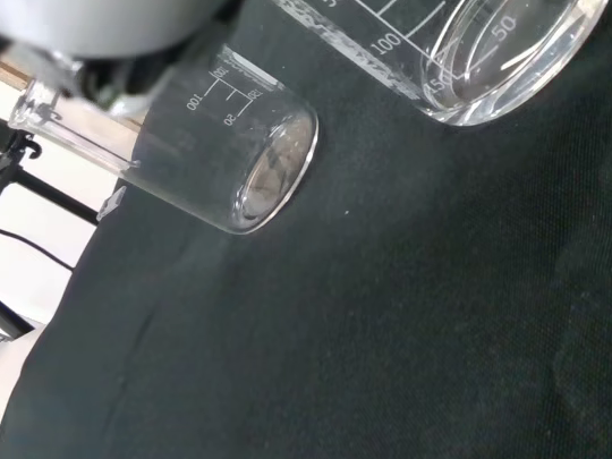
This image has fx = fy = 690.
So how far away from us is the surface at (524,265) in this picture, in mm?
Close to 141 millimetres.
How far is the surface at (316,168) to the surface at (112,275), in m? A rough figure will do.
About 0.23 metres apart.
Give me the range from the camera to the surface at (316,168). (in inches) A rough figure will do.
10 inches.
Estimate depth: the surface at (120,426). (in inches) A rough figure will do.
Depth: 12 inches.
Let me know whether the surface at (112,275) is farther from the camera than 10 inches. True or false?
true
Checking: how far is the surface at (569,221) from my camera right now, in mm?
The surface at (569,221) sits about 137 millimetres away.
